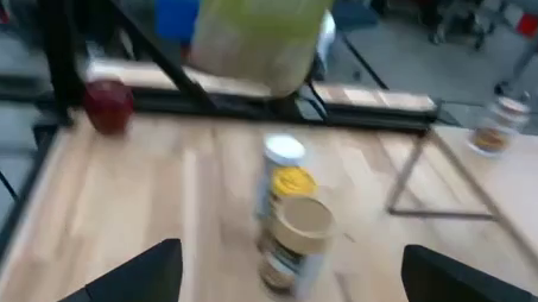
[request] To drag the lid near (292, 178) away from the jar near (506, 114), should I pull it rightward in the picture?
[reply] No.
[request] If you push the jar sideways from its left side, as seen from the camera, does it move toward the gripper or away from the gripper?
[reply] Away from the gripper.
